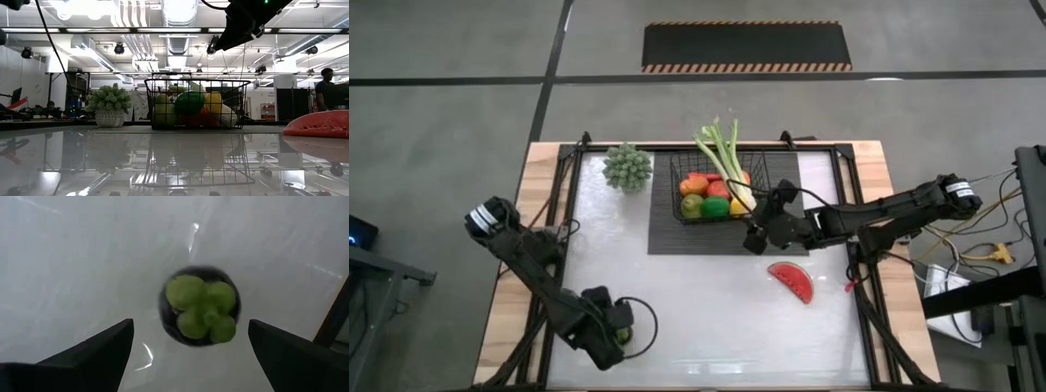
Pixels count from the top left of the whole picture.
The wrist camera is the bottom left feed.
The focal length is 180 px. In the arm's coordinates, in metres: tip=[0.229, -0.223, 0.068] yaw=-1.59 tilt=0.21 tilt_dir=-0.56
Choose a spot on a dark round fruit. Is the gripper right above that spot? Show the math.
Dark round fruit: at (199, 311)
Going straight down, the gripper lands at: (186, 315)
Gap right in the image: about 0.010 m
Gap up in the image: about 0.003 m
Image right, in the arm's axes = (cos(yaw), sin(yaw)) = (cos(-1.59), sin(-1.59)) = (-0.019, -1.000)
Image up, in the arm's axes = (-sin(yaw), cos(yaw)) = (1.000, -0.019)
Move = gap right * image right + gap up * image up = 0.010 * (-0.019, -1.000) + 0.003 * (1.000, -0.019) = (0.003, -0.010) m
Goal = tip + move = (0.229, -0.223) + (0.003, -0.010) = (0.232, -0.233) m
Distance to move = sqrt(0.003^2 + (-0.010)^2) = 0.010 m
Lined up (within 0.02 m)? 0.010 < 0.02, so yes
